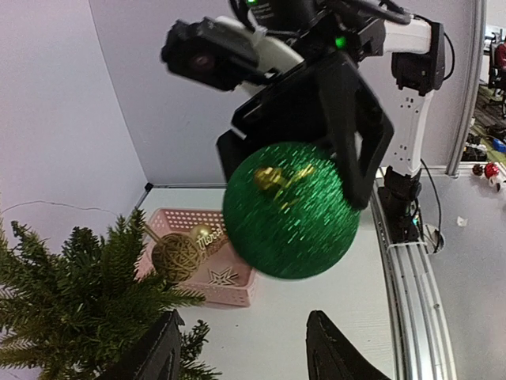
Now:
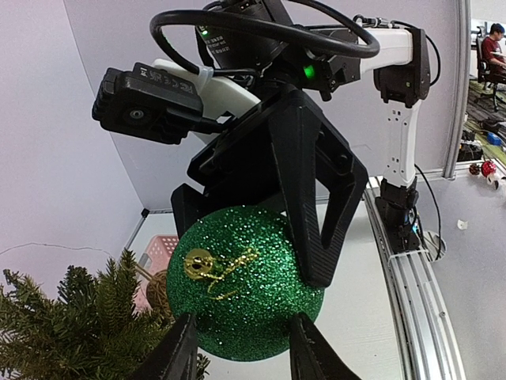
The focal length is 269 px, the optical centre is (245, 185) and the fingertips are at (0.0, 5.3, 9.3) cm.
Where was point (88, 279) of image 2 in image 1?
[93, 240]
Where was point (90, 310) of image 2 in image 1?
[94, 270]
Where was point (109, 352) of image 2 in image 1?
[110, 313]
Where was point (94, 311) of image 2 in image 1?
[98, 271]
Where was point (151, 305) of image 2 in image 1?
[156, 267]
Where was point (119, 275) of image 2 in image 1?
[127, 234]
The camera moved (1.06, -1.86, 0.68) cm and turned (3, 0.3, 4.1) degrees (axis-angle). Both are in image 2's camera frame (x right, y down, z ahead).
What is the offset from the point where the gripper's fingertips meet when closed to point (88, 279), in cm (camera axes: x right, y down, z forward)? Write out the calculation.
Same point in image 1: (93, 240)
Lens distortion: too large to triangulate
Estimated depth ≈ 26.9 cm
Right of the camera ≈ -18.7 cm
Down from the camera ≈ 11.2 cm
Offset = (right, down, depth) - fingertips = (-18.7, 11.2, 26.9) - (0.0, 5.3, 9.3) = (-18.7, 5.9, 17.6) cm
Between the fingers? no
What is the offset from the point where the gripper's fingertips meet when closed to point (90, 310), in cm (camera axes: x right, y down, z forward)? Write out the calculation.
Same point in image 1: (94, 270)
Lens distortion: too large to triangulate
Estimated depth ≈ 23.5 cm
Right of the camera ≈ -16.7 cm
Down from the camera ≈ 13.4 cm
Offset = (right, down, depth) - fingertips = (-16.7, 13.4, 23.5) - (0.0, 5.3, 9.3) = (-16.7, 8.1, 14.2) cm
Between the fingers? no
